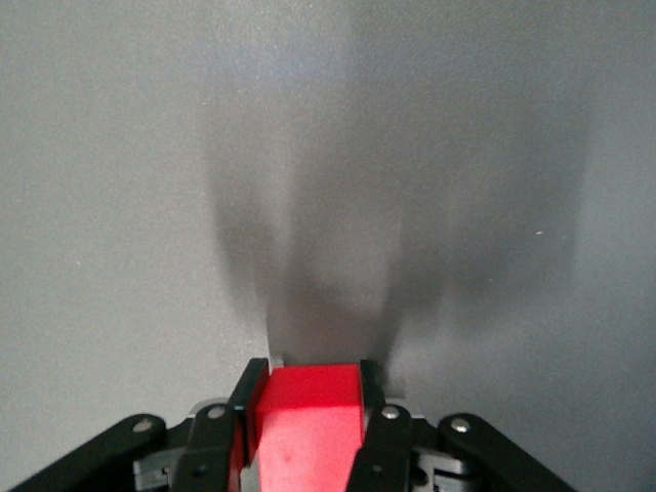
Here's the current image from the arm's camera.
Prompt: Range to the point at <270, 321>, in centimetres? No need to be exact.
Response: 16

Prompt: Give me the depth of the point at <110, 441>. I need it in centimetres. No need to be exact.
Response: 10

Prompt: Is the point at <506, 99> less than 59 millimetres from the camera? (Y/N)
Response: N

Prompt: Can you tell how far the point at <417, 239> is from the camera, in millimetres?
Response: 148

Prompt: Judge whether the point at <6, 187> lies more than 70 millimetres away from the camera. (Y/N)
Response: Y

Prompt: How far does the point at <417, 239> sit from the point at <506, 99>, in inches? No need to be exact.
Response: 2

